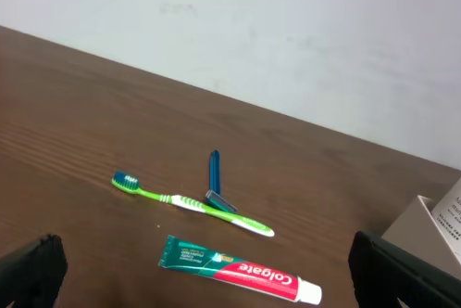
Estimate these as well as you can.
### For a loop over y counting down from height-1 in top-left-origin pixel coordinates, which is reached first, the toothbrush @ column 193, row 204 or the toothpaste @ column 240, row 270?
1) the toothpaste
2) the toothbrush
1)

### If you spun the picture half a turn, which of the razor @ column 215, row 174 or the toothpaste @ column 240, row 270 would sit higher in the frame?
1) the toothpaste
2) the razor
1)

